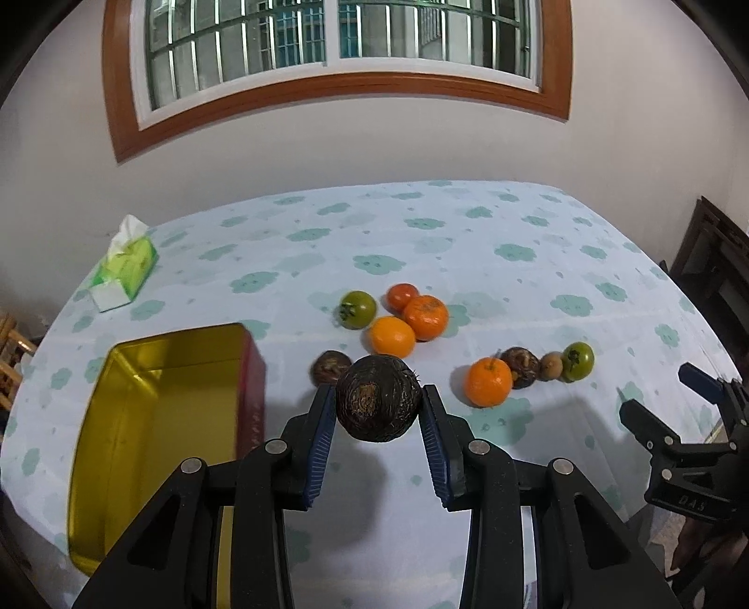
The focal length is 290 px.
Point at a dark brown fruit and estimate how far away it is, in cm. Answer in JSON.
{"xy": [378, 394], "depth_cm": 10.5}
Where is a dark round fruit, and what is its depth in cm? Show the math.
Position in the image: (331, 364)
Edges: (315, 384), (341, 352)
Size in the image = sqrt((341 - 315)^2 + (384 - 352)^2) = 41 px
Actual size: about 3.4 cm
Depth = focal length * actual size / size in the image = 290 * 3.4 / 41 = 24.0 cm
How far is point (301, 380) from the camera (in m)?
0.244
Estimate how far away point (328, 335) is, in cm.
28.2
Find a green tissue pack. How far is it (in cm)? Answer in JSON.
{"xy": [131, 256], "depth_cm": 34.8}
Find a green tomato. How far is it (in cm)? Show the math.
Position in the image: (357, 309)
Edges: (347, 328), (365, 293)
Size in the image = sqrt((365 - 347)^2 + (328 - 293)^2) = 39 px
Actual size: about 3.8 cm
Depth = focal length * actual size / size in the image = 290 * 3.8 / 39 = 28.3 cm
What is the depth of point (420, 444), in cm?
19.9
